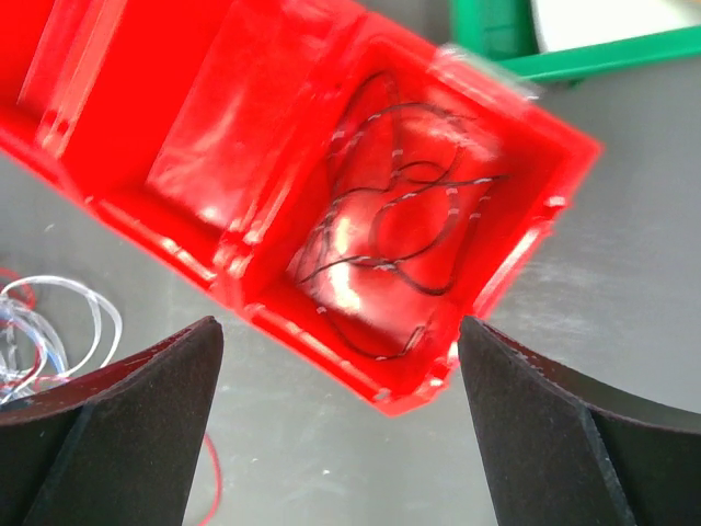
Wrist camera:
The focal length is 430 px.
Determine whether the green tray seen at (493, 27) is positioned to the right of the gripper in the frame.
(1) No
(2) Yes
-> (2)
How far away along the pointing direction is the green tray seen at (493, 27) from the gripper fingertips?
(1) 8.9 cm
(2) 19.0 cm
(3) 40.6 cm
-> (2)
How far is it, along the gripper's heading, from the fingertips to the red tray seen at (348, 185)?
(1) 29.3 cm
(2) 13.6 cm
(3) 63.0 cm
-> (2)
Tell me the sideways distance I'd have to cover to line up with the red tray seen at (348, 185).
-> 0.3 cm right
